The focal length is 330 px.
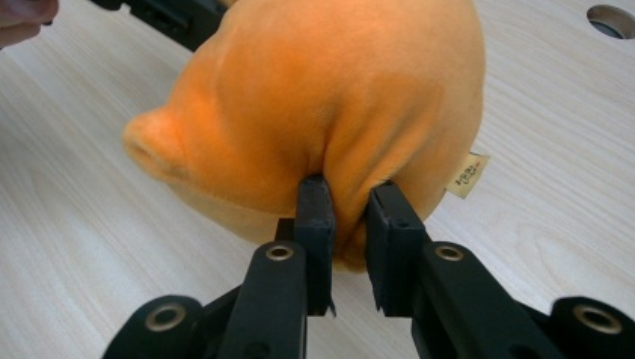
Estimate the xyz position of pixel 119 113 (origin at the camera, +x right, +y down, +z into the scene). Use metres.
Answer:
(-0.147, -0.049, 0.242)

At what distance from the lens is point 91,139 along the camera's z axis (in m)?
0.230

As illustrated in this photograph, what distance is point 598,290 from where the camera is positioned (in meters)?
0.198

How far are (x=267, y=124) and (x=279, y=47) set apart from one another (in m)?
0.019

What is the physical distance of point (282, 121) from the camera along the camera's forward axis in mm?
83

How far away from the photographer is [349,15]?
0.074 m

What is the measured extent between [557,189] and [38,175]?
0.355 meters

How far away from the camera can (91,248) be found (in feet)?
0.644

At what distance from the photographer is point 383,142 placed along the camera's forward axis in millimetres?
80

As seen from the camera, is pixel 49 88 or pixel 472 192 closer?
pixel 472 192

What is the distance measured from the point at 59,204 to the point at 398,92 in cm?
23.0

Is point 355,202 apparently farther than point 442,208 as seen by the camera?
No

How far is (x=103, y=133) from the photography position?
233 mm

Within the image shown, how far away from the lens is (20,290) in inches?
7.24

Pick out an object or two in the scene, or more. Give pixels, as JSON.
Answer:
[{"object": "small cream label", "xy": [466, 175]}]

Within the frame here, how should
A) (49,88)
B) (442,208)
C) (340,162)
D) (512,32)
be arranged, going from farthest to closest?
1. (512,32)
2. (49,88)
3. (442,208)
4. (340,162)

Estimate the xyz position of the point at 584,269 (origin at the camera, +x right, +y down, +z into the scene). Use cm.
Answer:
(16.6, 5.6, 20.3)

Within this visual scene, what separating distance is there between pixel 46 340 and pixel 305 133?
0.194m
